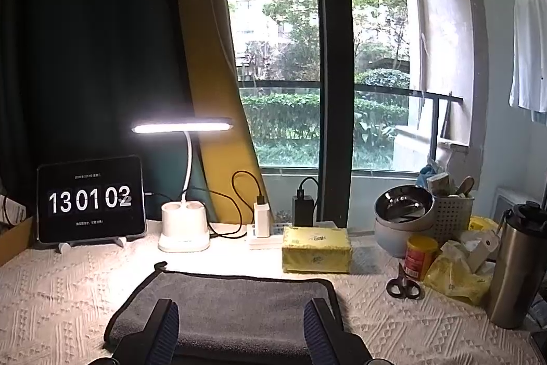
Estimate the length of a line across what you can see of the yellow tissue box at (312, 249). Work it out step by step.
Real size ~ 11.9 cm
Opposite edges: (281, 249), (352, 250)
Size in the image = sqrt((352 - 281)**2 + (250 - 249)**2) = 71 px
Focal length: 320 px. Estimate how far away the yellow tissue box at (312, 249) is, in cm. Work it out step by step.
Distance = focal length * real size / size in the image = 320 * 11.9 / 71 = 53.6 cm
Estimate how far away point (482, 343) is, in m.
0.317
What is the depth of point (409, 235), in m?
0.514
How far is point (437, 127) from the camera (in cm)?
202.3
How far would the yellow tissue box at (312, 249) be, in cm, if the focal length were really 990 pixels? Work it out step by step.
Distance = focal length * real size / size in the image = 990 * 11.9 / 71 = 165.9 cm
